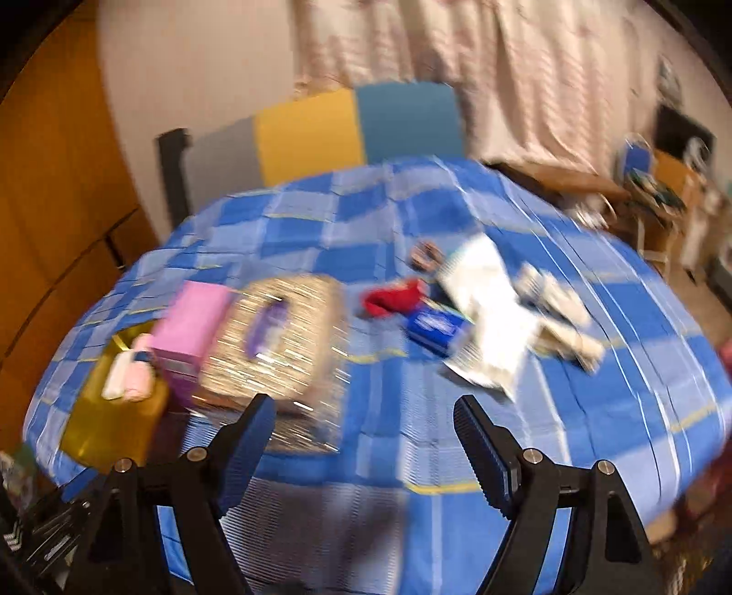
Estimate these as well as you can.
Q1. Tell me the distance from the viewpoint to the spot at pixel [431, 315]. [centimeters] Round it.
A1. 34 cm

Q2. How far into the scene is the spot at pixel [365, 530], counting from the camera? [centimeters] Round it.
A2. 19 cm

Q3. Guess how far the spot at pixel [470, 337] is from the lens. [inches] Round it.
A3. 12 in

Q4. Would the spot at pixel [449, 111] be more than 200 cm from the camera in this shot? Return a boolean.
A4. false

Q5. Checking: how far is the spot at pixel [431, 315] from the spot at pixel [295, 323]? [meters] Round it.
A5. 0.18 m

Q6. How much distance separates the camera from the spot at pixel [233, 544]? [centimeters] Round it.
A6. 17 cm

